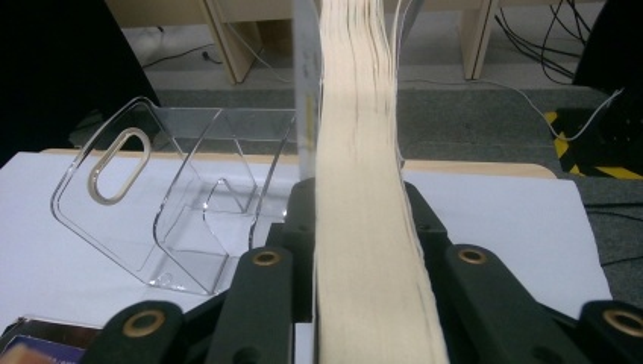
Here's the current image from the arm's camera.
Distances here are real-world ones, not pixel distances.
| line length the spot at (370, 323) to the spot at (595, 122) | 1.57 m |
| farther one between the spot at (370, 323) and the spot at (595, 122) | the spot at (595, 122) |
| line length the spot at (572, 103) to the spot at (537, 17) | 0.76 m |
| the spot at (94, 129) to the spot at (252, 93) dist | 0.76 m |
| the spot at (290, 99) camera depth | 1.63 m |
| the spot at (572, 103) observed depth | 1.38 m |
